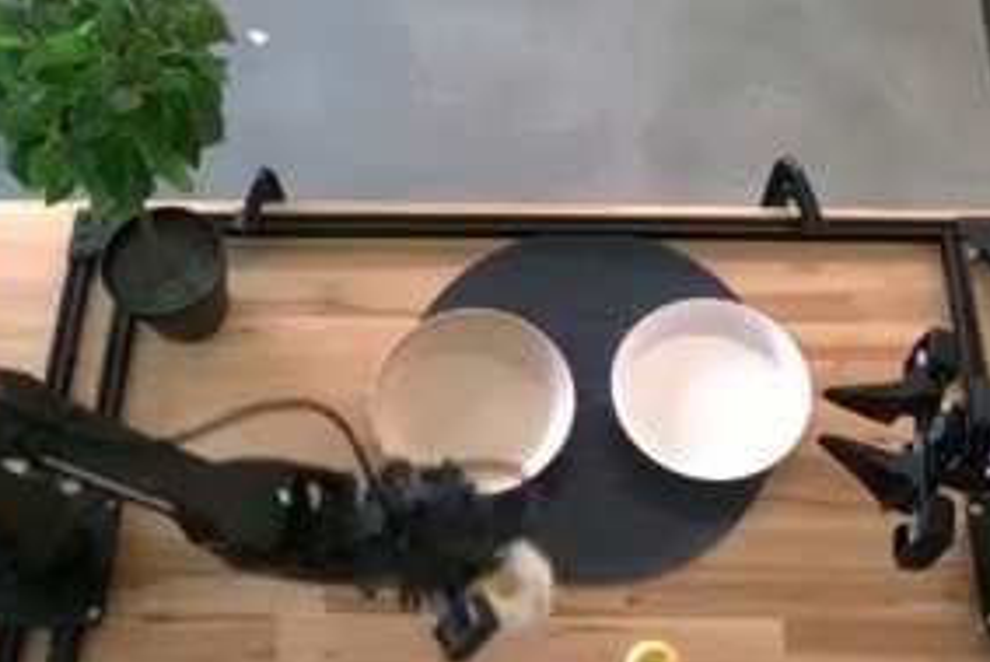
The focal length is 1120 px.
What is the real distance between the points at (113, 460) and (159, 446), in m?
0.033
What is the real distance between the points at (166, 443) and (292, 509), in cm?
9.9
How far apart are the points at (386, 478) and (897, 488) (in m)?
0.409
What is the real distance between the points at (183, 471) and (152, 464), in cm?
2.2
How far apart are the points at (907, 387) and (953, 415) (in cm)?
4.0
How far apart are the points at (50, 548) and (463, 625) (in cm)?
35.5
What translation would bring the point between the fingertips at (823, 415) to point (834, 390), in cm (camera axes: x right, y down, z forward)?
1.0, -1.9, 0.5
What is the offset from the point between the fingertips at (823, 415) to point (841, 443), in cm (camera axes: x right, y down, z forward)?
0.8, 2.1, -1.8
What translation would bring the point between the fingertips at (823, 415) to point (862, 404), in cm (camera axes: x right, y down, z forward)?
3.5, -0.8, 1.6
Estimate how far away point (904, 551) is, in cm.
82.5
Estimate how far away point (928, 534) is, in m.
0.797
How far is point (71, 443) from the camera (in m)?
0.696
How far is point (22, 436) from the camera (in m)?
0.676
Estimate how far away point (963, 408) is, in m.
0.850
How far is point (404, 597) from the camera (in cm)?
89.5
